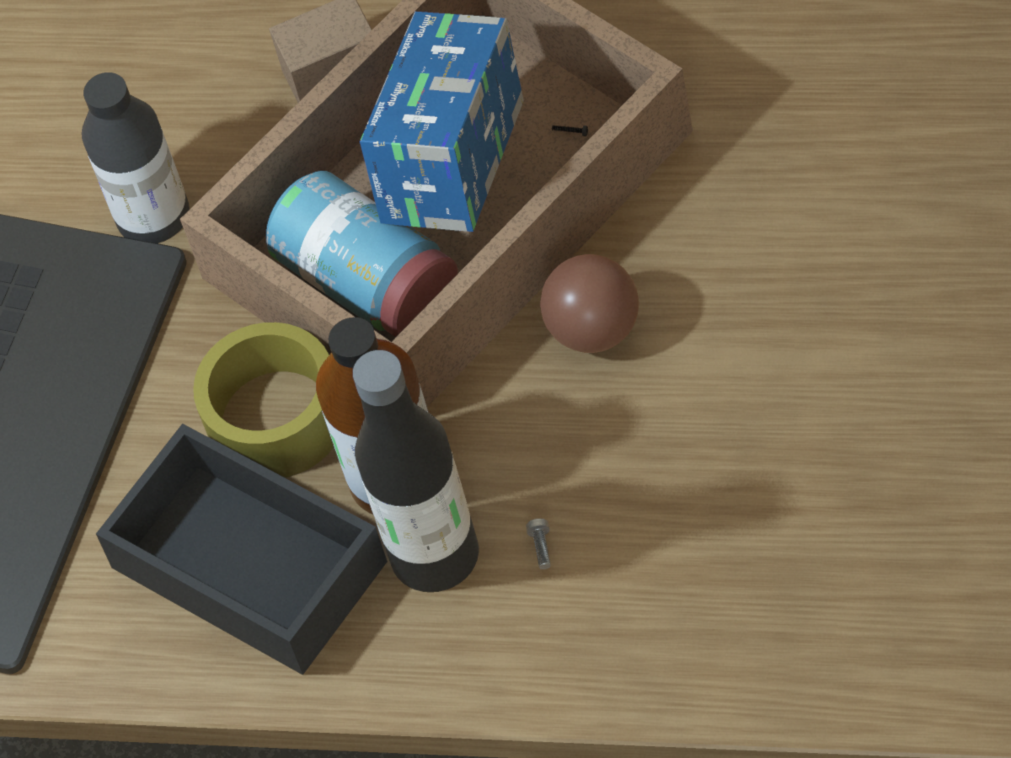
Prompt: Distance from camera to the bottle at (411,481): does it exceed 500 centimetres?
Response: no

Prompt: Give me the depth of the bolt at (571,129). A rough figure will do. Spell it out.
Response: two hundred seventy centimetres

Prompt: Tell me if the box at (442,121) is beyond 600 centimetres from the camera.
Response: no

